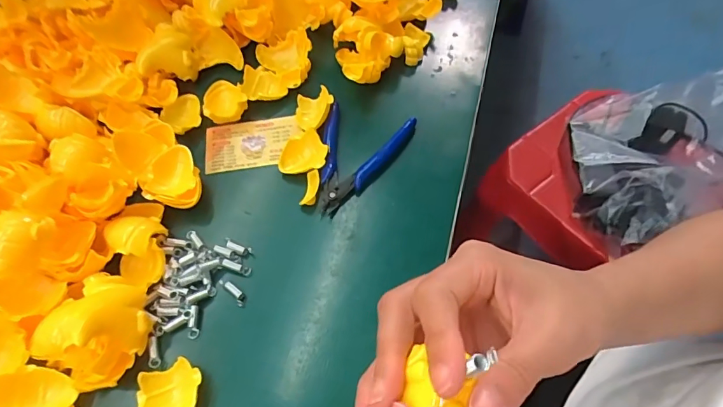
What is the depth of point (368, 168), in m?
0.376
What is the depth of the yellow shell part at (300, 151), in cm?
38.3
